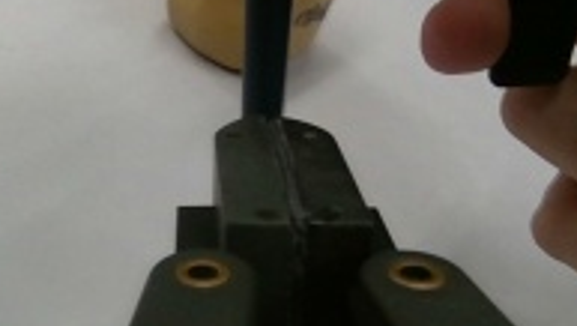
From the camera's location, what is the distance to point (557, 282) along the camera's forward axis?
283mm

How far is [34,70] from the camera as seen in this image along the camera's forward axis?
0.864ft

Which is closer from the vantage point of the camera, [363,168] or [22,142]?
[22,142]

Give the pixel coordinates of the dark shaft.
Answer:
(264,34)

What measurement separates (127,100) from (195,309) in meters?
0.218

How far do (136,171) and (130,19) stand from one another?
10.7 centimetres

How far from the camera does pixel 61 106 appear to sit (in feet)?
0.834

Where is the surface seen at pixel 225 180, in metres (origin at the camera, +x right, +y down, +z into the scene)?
(-0.009, 0.002, 0.086)

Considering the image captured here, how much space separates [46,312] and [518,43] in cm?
14.6

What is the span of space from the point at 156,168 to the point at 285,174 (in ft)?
0.547

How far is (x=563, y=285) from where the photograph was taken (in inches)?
11.09

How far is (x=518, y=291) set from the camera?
27.0 centimetres

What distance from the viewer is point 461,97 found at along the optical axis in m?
0.368

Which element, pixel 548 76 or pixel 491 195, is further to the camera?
pixel 491 195

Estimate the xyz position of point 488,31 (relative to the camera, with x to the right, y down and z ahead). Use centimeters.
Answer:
(3.5, -2.4, 12.3)

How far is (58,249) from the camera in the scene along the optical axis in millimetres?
204

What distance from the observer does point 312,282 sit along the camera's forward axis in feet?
0.265

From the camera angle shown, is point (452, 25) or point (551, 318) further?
point (551, 318)
